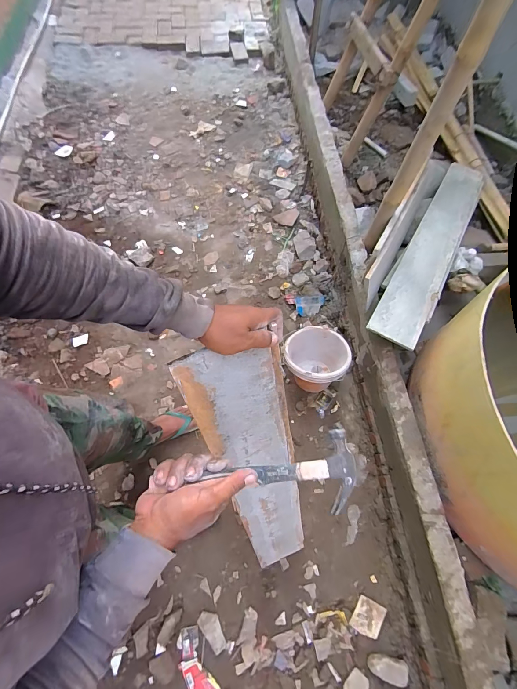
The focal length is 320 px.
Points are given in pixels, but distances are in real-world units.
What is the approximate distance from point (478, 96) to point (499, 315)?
4.731ft

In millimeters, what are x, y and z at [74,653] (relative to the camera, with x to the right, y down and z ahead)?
(-174, 293, 305)

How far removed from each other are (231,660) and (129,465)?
726 mm

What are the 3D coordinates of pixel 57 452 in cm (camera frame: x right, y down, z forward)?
(-21.0, 11.4, 33.7)

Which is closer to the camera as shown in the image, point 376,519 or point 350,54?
point 376,519

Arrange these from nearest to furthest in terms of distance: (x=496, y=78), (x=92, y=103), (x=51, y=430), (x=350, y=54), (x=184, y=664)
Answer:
(x=51, y=430)
(x=184, y=664)
(x=350, y=54)
(x=496, y=78)
(x=92, y=103)

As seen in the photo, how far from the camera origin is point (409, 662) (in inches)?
40.09

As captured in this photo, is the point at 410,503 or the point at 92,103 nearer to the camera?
the point at 410,503

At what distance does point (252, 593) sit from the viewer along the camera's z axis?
1.116 m

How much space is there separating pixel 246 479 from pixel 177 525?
0.315 feet

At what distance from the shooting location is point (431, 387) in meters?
0.995

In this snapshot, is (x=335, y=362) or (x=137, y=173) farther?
(x=137, y=173)

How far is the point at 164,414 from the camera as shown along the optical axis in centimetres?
131.4

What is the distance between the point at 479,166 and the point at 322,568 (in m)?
2.078

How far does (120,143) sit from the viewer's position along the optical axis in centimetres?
202.1

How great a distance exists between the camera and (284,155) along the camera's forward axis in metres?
2.082

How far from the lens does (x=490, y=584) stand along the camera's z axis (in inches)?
38.76

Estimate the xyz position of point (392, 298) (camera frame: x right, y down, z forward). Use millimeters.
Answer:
(478, -164, 1145)

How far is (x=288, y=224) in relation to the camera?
1792mm

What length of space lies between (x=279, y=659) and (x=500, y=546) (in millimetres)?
782

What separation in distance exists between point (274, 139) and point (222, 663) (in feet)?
8.679

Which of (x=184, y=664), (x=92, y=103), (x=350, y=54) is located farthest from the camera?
(x=92, y=103)

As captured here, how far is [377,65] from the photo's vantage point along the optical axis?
1469 mm
